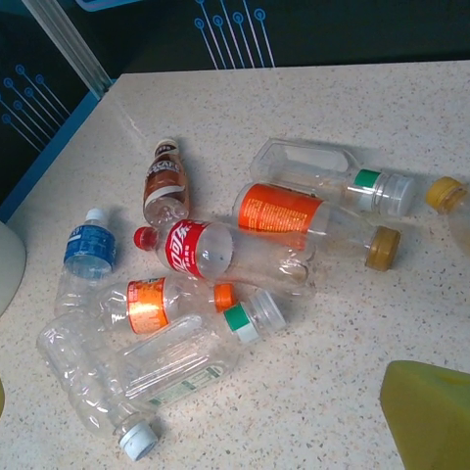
Question: How much reach is still needed along the approach axis to get level with the yellow-capped bottle at <462, 211>? A rough figure will do.
Answer: 0.23 m

Question: Is the yellow-capped bottle at <462, 211> sitting left or right of the fingertips?
Answer: Right

